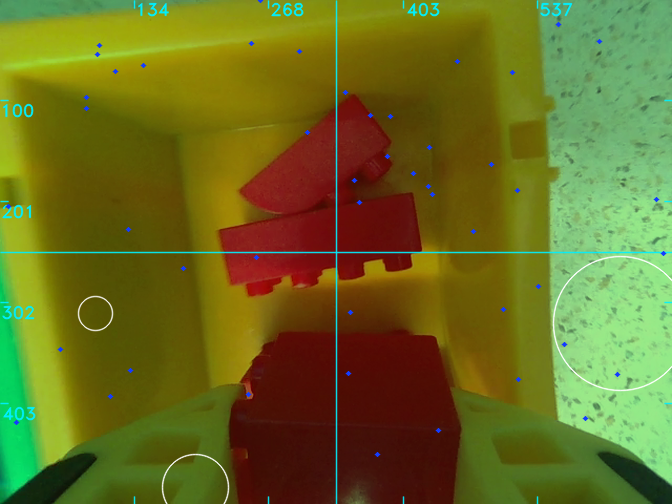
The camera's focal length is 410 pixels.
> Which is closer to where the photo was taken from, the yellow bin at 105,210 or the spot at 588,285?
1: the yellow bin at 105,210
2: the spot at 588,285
1
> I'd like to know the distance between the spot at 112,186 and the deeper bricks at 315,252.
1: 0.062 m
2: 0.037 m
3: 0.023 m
1
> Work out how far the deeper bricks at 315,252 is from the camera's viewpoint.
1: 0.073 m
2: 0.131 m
2
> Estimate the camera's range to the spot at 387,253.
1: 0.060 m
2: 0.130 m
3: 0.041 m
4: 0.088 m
2
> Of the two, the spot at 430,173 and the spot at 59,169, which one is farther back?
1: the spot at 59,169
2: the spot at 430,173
2
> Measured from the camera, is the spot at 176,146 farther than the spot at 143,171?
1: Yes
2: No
1
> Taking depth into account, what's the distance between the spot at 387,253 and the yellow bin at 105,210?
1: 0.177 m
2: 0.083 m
2
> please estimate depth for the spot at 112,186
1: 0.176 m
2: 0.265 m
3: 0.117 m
3
